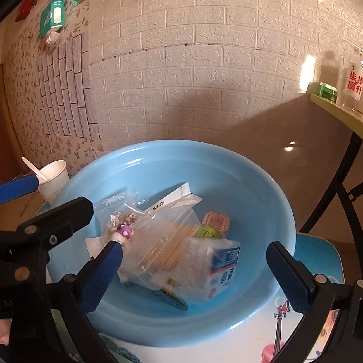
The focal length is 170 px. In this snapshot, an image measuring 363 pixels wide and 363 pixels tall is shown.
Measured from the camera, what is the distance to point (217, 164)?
242 millimetres

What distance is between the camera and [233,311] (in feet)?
0.256

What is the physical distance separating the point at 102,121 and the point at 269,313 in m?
0.890

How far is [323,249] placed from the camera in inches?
7.49

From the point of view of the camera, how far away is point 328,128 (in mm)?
400

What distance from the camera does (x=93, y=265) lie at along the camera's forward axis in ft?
0.243

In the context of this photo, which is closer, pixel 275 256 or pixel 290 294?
pixel 290 294

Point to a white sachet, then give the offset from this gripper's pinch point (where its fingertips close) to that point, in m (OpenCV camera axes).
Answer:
(177, 198), offset (-0.017, -0.018, 0.130)

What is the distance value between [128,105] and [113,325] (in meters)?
0.721

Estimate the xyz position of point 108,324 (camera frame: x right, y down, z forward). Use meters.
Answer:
(-0.046, 0.084, 0.069)

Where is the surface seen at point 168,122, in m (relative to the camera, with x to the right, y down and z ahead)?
(-0.051, -0.227, 0.633)

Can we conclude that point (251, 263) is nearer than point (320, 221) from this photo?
Yes

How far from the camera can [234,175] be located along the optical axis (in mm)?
225

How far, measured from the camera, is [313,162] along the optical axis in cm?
49.6

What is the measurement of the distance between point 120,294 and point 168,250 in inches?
2.97

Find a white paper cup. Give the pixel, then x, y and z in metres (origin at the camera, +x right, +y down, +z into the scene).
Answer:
[54, 178], at (-0.208, -0.008, 0.222)

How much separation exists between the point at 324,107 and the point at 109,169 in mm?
491

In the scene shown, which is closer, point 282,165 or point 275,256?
point 275,256

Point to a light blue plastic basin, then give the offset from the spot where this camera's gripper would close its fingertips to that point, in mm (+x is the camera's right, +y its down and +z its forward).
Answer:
[249,173], offset (76, -56, 79)

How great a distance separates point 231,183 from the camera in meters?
0.229
